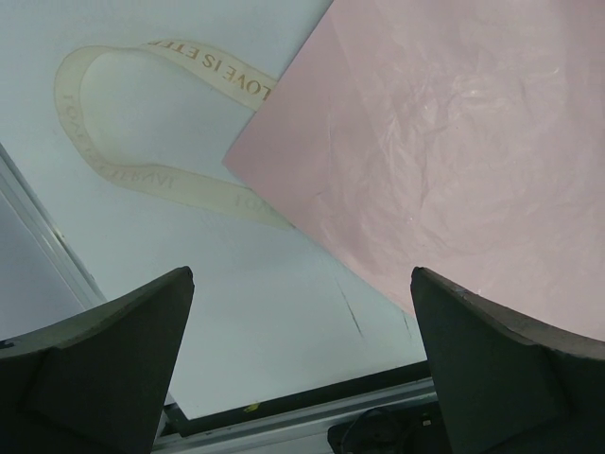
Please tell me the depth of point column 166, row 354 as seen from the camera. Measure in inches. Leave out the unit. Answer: 4.8
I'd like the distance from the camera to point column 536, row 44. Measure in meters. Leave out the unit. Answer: 0.229
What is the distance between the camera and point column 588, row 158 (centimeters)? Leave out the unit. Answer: 25.1
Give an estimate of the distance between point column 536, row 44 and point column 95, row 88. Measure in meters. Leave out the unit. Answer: 0.293
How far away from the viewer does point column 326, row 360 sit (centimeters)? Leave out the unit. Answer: 33.4
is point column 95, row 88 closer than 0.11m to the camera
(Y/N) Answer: N.
